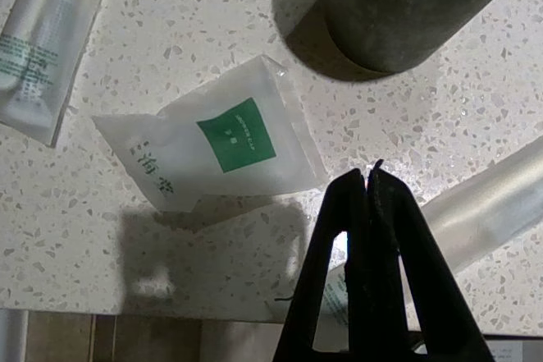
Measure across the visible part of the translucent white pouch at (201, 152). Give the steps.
True size ≈ 8.2 cm
Edges: (133, 178), (302, 115)
Size in the image = √((302 - 133)² + (178 - 115)²) = 180 px
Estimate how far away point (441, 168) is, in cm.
25.9
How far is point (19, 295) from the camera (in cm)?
24.8
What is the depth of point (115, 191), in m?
0.251
